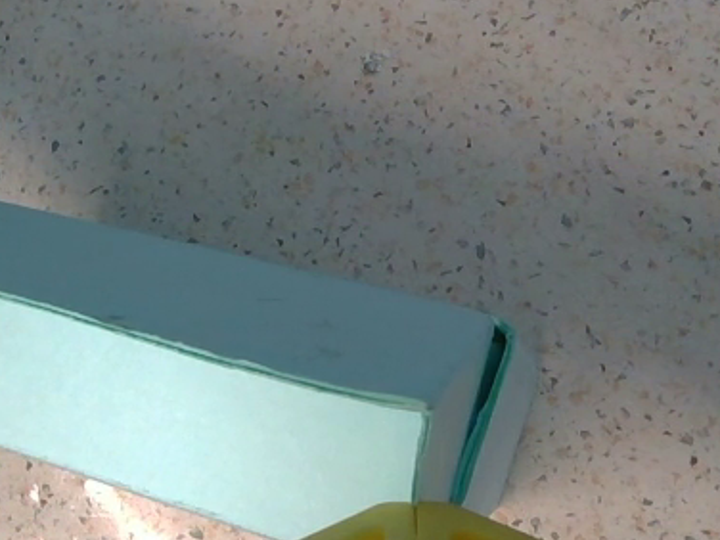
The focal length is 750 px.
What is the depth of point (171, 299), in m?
0.13
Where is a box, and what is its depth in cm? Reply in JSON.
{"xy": [270, 399], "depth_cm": 11.1}
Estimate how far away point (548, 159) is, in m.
0.23
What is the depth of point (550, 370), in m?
0.21
